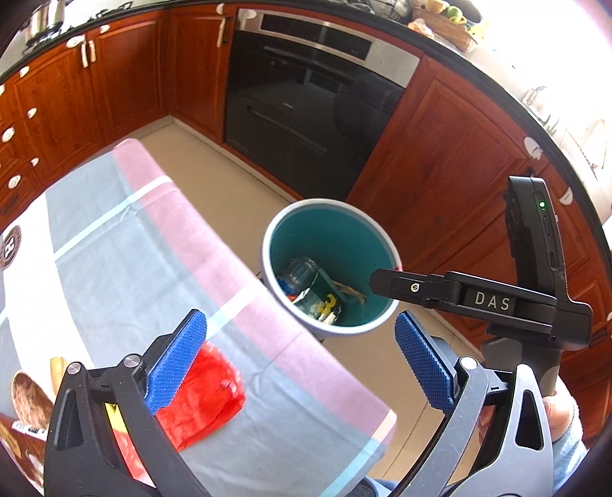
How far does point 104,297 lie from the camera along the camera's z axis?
0.189 meters

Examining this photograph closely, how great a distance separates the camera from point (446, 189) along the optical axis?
500 millimetres

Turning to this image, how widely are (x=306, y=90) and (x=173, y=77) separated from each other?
81.6 centimetres

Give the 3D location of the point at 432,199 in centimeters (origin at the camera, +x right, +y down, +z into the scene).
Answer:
(35.4, -12.7, 54.3)

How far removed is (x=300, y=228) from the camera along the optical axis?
0.435m

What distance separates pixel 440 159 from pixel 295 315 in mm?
488

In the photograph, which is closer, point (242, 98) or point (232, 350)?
point (232, 350)

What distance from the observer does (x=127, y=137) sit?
90.3 cm

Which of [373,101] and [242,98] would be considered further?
[242,98]

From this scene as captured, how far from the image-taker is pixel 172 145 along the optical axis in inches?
40.54

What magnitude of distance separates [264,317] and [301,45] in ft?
2.172

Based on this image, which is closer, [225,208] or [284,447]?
[284,447]

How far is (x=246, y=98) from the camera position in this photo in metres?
0.704

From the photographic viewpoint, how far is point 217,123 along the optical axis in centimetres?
88.4

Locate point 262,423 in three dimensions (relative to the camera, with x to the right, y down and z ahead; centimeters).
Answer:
(-3.4, 16.2, 17.1)

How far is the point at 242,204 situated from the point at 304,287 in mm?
570

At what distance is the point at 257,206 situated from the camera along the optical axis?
3.071 feet
